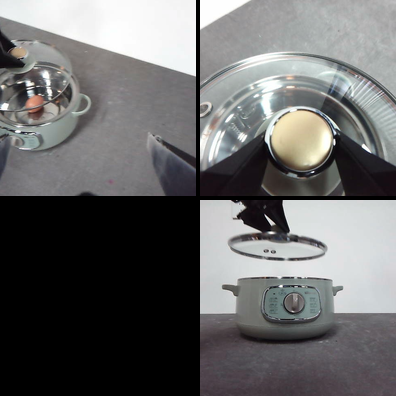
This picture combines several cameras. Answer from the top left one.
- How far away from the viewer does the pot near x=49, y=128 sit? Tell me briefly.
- The camera is separated from the pot near x=49, y=128 by 498mm.
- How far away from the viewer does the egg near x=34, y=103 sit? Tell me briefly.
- The camera is separated from the egg near x=34, y=103 by 579mm.
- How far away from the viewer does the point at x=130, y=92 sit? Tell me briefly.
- The camera is separated from the point at x=130, y=92 by 758mm.
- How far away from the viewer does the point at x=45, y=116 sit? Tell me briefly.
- The camera is separated from the point at x=45, y=116 by 613mm.
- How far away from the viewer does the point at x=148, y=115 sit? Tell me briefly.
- The camera is separated from the point at x=148, y=115 by 701mm.
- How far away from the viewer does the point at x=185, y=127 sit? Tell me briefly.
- The camera is separated from the point at x=185, y=127 by 685mm.
